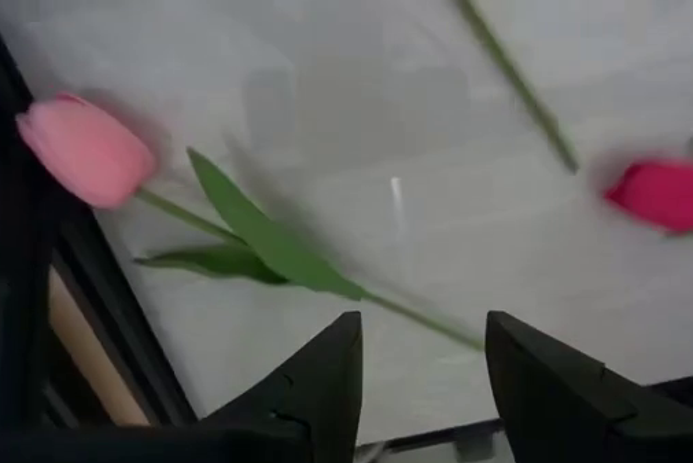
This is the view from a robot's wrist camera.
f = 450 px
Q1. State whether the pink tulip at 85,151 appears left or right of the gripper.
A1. Left for the pink tulip at 85,151.

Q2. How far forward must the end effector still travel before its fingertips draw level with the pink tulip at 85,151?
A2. About 8 cm along the axis.

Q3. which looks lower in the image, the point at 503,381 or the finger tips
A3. In the image, the point at 503,381 appears lower than the finger tips.

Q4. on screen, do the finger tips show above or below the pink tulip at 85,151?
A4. In the image, the finger tips are below the pink tulip at 85,151.

